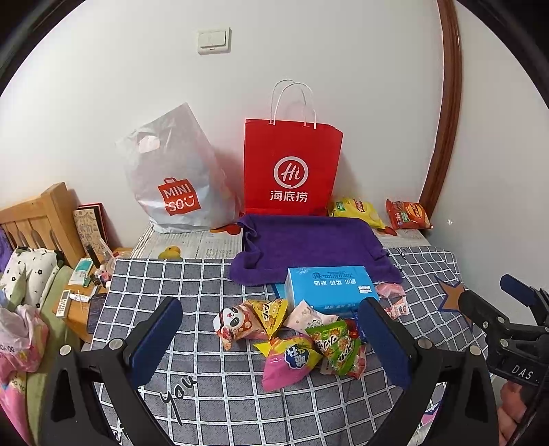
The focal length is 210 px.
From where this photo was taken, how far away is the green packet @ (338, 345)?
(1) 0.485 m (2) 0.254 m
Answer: (2) 0.254 m
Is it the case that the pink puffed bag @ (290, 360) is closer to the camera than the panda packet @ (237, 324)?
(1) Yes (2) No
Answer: (1) Yes
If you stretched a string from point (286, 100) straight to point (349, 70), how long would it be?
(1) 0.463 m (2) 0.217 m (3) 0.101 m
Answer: (2) 0.217 m
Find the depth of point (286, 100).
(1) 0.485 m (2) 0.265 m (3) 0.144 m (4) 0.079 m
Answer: (1) 0.485 m
